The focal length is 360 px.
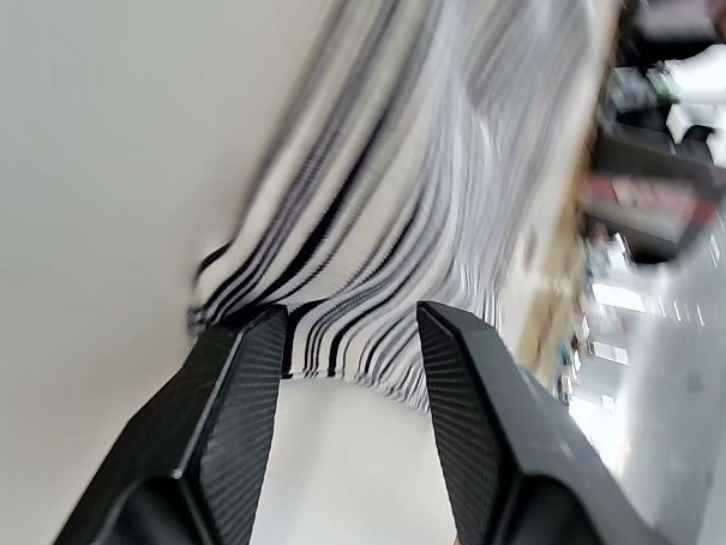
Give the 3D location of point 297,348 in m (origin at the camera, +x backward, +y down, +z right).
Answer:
(-0.102, 0.022, -0.019)

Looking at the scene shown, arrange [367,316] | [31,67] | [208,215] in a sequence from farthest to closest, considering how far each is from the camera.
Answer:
1. [367,316]
2. [208,215]
3. [31,67]

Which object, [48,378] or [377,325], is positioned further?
[377,325]

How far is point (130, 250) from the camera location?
72 millimetres

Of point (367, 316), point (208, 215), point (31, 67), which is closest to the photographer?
point (31, 67)

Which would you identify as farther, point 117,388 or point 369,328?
point 369,328

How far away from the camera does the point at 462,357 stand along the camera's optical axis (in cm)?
6.7

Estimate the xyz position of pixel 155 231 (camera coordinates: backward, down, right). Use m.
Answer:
(-0.074, -0.008, -0.042)

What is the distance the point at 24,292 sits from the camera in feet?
0.205

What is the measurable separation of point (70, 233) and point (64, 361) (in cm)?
2.5

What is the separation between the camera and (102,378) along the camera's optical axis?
2.91 inches

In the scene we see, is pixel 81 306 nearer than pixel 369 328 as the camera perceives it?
Yes

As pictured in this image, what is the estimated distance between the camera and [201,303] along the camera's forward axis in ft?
0.267

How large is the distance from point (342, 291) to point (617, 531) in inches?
2.95

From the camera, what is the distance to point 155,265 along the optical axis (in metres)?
0.076

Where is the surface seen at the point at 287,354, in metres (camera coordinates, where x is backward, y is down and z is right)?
(-0.100, 0.023, -0.021)

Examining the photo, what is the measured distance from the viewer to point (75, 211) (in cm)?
6.5

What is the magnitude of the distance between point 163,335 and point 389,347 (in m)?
0.078

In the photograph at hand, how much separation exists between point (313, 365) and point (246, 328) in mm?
42

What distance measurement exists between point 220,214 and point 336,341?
5.3 cm

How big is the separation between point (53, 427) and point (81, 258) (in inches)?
1.37

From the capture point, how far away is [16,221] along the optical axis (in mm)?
60

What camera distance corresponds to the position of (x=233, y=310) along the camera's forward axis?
0.084 m
